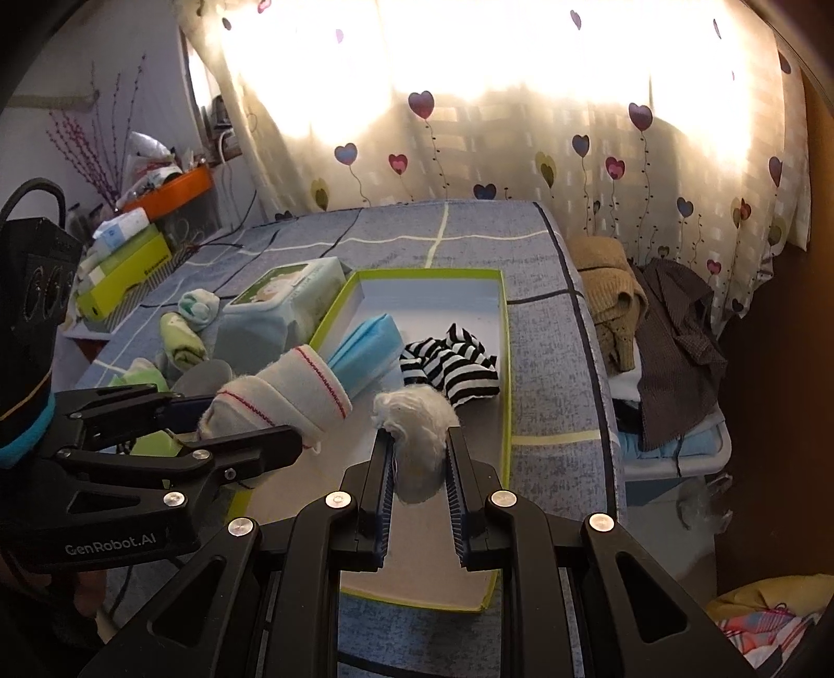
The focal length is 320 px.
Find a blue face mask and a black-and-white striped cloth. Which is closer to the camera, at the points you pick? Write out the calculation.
Blue face mask: at (369, 351), depth: about 23.2 cm
Black-and-white striped cloth: at (456, 363), depth: about 21.0 cm
Comparison: 21.0 < 23.2
Closer: black-and-white striped cloth
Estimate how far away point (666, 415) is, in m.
0.457
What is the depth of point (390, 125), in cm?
54.0
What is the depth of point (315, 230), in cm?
54.8
